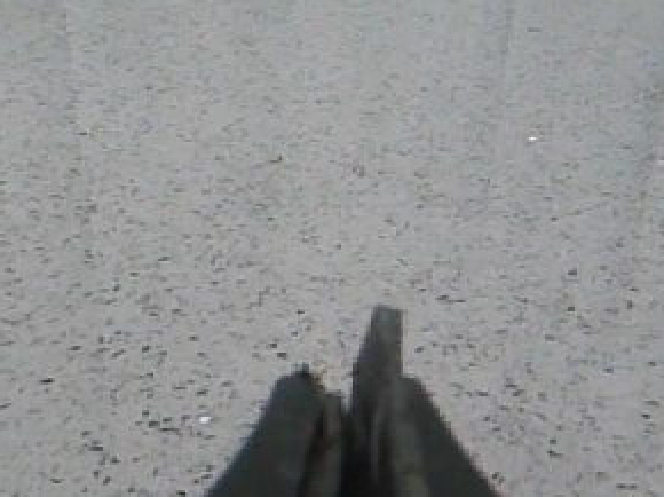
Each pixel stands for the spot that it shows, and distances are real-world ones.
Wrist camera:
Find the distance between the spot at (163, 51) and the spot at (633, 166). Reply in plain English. A string stretched from the spot at (163, 51) to the spot at (633, 166) would measure 7.9in.
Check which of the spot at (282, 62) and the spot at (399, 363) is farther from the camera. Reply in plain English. Comparing how far the spot at (282, 62) and the spot at (399, 363) are from the camera, the farther is the spot at (282, 62).
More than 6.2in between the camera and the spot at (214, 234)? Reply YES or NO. YES
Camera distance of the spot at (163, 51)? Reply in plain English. The distance from the camera to the spot at (163, 51) is 18.3in.
